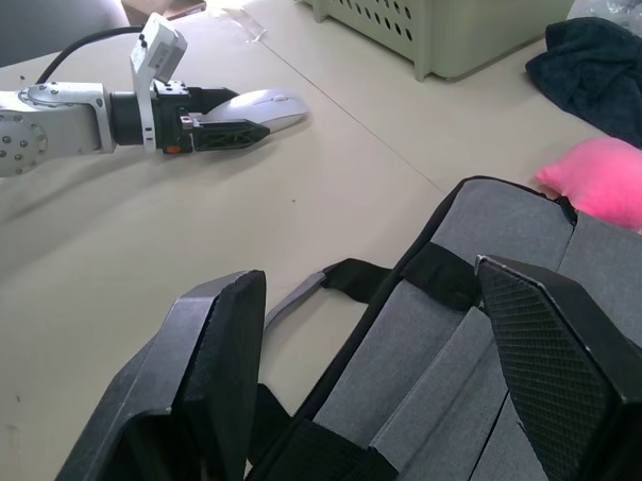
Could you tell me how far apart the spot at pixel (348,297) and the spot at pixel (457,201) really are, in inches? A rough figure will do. ~4 in.
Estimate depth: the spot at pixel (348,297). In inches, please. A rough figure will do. ~12 in.
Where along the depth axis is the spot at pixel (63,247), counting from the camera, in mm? ~347 mm.
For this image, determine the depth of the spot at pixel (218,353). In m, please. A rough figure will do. ~0.06 m.
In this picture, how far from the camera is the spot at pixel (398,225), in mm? ~354 mm.
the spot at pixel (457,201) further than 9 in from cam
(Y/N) Y.
